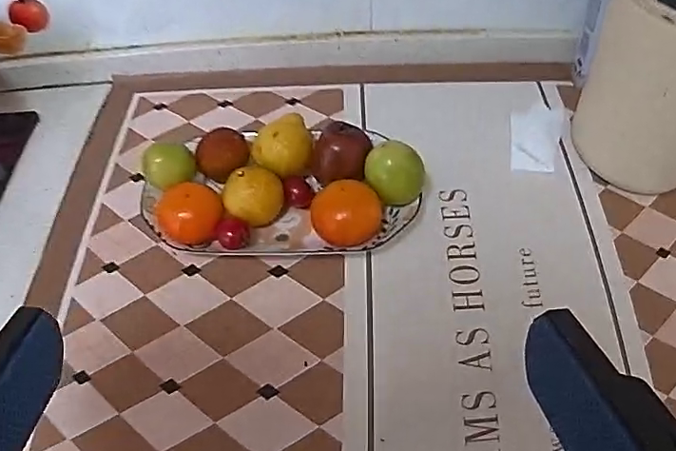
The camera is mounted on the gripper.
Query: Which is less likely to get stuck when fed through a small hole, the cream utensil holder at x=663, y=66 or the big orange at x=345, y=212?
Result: the big orange
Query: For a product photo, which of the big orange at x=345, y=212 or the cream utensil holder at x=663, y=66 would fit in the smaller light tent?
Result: the big orange
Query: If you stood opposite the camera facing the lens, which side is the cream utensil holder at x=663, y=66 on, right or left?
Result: left
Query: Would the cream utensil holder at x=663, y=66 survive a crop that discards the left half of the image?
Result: yes
